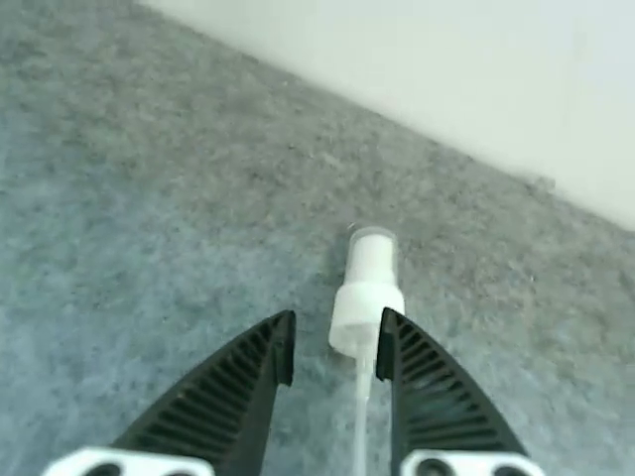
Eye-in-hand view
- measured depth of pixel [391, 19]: 7.0 inches
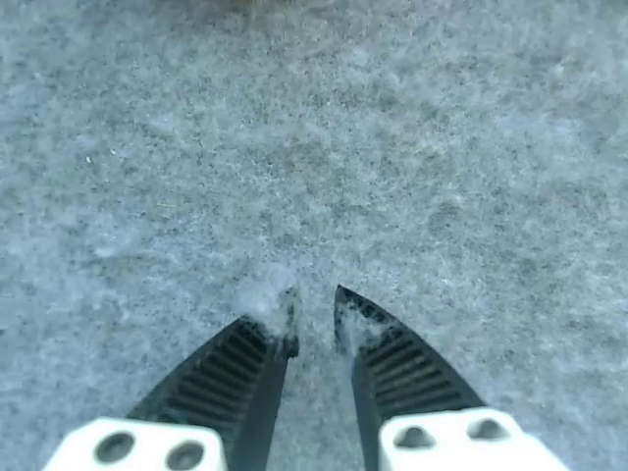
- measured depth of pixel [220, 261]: 5.4 inches
